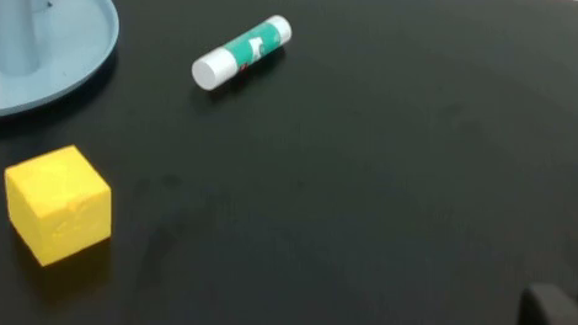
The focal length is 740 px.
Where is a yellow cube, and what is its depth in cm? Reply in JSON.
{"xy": [58, 196], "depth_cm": 33.0}
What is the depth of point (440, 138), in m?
0.462
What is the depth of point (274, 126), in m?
0.445
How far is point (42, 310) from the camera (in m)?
0.325
